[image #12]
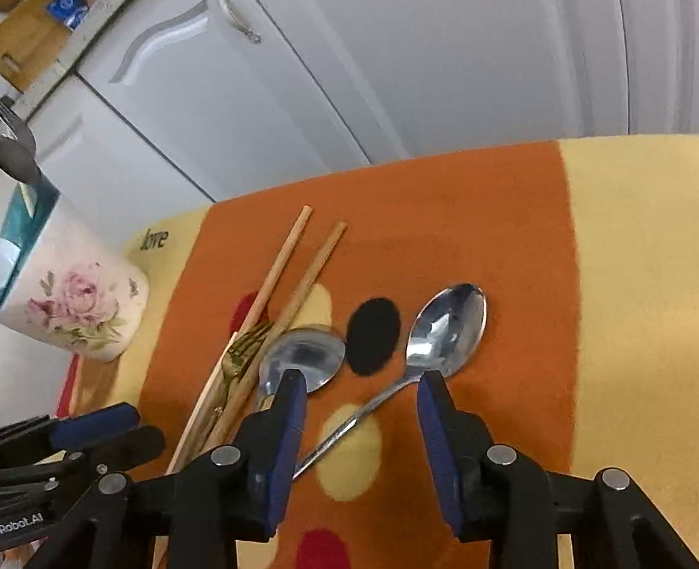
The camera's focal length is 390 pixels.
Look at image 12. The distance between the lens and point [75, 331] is 23.6 centimetres.
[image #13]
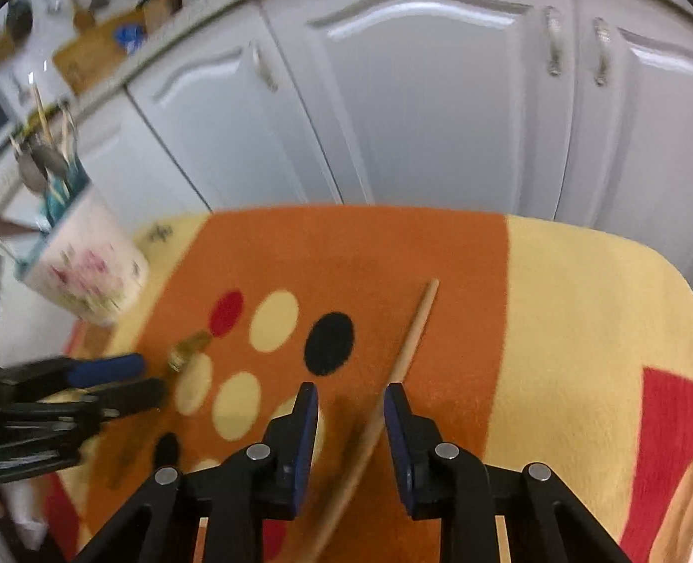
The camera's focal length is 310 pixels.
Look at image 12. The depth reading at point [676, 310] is 10.6 centimetres.
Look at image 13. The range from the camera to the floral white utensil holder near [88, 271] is 19.3 centimetres.
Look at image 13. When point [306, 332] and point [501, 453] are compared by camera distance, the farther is point [306, 332].
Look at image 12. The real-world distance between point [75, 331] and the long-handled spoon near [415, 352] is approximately 24.8 centimetres.
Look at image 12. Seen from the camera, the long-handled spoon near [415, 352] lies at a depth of 15.0 centimetres.
